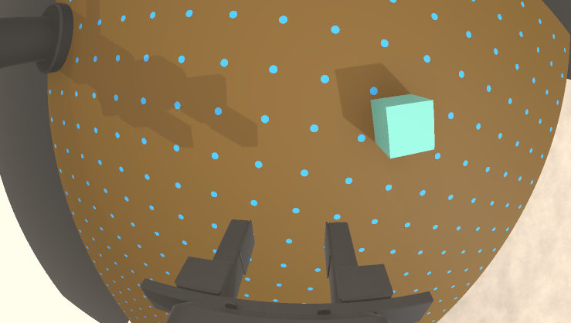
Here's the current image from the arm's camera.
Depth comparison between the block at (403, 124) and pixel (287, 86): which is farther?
pixel (287, 86)
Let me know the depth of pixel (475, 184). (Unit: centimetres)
~18.0 centimetres
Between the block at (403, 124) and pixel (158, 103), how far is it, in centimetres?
~19.8 centimetres
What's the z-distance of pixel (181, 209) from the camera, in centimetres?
~21.6 centimetres
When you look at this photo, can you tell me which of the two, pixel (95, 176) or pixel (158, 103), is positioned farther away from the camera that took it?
pixel (95, 176)
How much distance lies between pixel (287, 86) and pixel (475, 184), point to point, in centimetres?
~21.9 centimetres
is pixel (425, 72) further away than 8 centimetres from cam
yes
